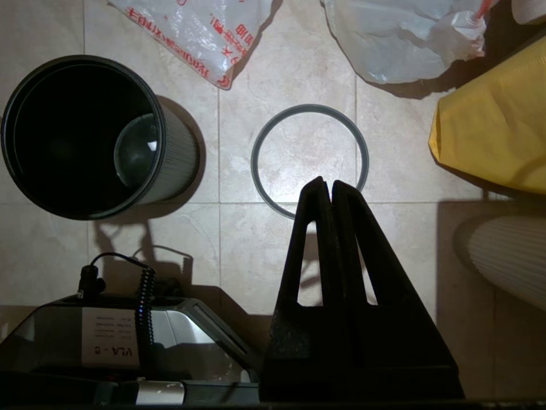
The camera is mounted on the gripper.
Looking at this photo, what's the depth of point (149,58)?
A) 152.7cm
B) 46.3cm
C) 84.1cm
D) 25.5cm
C
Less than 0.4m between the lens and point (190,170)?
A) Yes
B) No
B
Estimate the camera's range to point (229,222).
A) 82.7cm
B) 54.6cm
A
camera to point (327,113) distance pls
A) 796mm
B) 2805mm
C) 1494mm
A
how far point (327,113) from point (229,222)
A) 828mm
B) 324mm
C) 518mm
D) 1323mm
B
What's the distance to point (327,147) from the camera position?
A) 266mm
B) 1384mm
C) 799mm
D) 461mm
C
